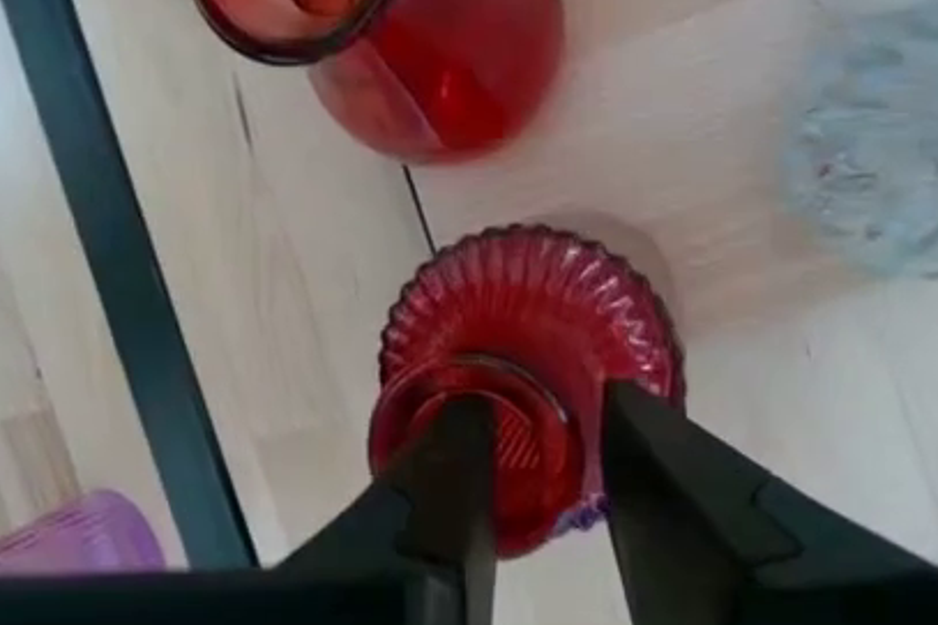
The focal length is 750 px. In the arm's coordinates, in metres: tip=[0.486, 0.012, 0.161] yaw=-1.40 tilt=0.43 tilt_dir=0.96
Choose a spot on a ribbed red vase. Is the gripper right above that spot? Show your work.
Ribbed red vase: pixel (522, 324)
Spot straight below the gripper: (536, 423)
Error right in the image ≈ -0.007 m
Error up in the image ≈ 0.013 m
Image right, in the arm's axes = (cos(yaw), sin(yaw)) = (cos(-1.40), sin(-1.40)) = (0.170, -0.985)
Image up, in the arm's axes = (-sin(yaw), cos(yaw)) = (0.985, 0.170)
Move = error right · image right + error up · image up = -0.007 · (0.170, -0.985) + 0.013 · (0.985, 0.170) = (0.012, 0.009) m
Goal = tip + move = (0.486, 0.012) + (0.012, 0.009) = (0.498, 0.021) m
Length of the move = √(0.012² + 0.009²) = 0.015 m
Lined up (within 0.02 m)? 0.015 < 0.02, so yes
